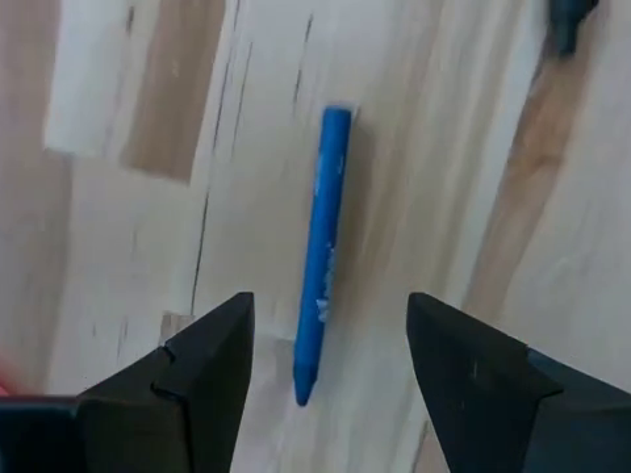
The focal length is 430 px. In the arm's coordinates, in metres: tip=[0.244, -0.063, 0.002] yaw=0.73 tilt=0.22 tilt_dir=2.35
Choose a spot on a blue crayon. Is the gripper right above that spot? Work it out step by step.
Blue crayon: pixel (324, 237)
Spot straight below the gripper: (335, 298)
Gap right in the picture ≈ -0.003 m
Gap up in the picture ≈ 0.019 m
Picture right, in the arm's axes = (cos(yaw), sin(yaw)) = (cos(0.73), sin(0.73)) = (0.745, 0.667)
Picture up, in the arm's axes = (-sin(yaw), cos(yaw)) = (-0.667, 0.745)
Move = gap right * picture right + gap up * picture up = -0.003 * (0.745, 0.667) + 0.019 * (-0.667, 0.745) = (-0.015, 0.012) m
New position = tip + move = (0.244, -0.063) + (-0.015, 0.012) = (0.229, -0.051) m
Distance to move = sqrt((-0.015)^2 + 0.012^2) = 0.019 m
Lined up (within 0.02 m)? 0.019 < 0.02, so yes
